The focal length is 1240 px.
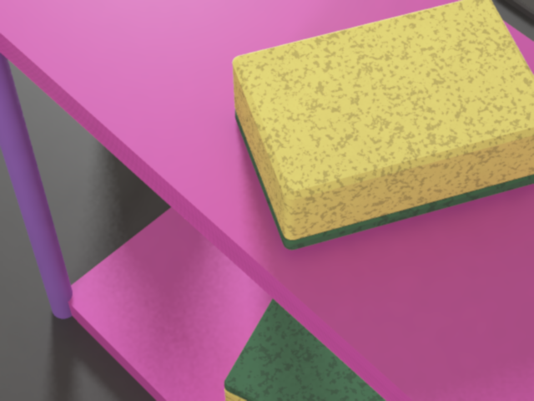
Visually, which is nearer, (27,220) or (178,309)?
(27,220)

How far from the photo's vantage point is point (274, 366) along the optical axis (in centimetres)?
65.6

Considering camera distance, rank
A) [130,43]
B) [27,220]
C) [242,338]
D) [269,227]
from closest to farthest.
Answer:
[269,227], [130,43], [27,220], [242,338]

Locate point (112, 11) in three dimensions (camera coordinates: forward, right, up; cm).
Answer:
(51.5, -6.4, 7.8)

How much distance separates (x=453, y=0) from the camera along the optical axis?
0.517 metres

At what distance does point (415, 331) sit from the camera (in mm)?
432

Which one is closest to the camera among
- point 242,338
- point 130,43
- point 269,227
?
point 269,227

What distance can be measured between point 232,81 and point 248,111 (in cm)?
4.8

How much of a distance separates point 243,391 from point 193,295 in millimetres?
85

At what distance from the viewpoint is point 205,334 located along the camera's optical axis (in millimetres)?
699

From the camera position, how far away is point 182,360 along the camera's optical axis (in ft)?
2.264

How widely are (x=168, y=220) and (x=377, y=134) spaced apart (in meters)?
0.324

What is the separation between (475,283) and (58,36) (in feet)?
0.648

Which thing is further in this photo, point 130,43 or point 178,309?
point 178,309

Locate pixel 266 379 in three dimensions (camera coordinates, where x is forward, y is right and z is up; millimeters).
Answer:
(652, 0, -94)

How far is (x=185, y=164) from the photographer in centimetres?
47.1

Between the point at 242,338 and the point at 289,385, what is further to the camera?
the point at 242,338

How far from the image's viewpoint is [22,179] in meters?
0.605

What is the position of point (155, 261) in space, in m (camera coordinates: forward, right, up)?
(0.725, -0.065, -0.036)

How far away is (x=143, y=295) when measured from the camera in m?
0.713

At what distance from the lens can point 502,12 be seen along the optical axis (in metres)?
0.853

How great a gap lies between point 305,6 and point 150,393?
0.272m

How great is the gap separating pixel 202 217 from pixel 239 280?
25.9 centimetres
